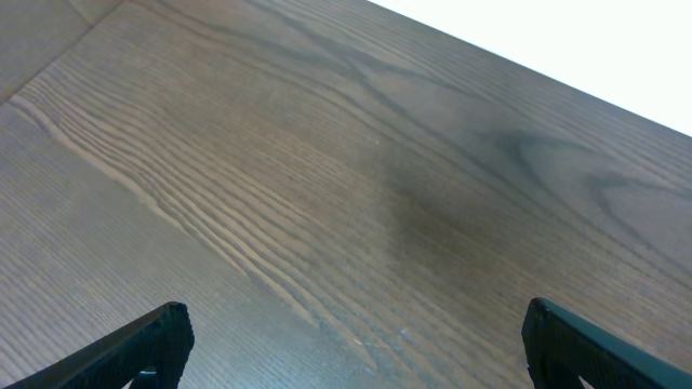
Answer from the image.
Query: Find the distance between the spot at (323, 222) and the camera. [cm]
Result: 33.7 cm
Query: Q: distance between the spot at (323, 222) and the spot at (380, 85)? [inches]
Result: 6.7 in
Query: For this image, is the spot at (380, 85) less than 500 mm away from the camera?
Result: yes
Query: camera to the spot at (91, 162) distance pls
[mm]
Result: 377 mm
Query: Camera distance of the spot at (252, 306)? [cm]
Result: 31.2 cm
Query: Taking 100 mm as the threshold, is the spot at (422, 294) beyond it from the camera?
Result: yes
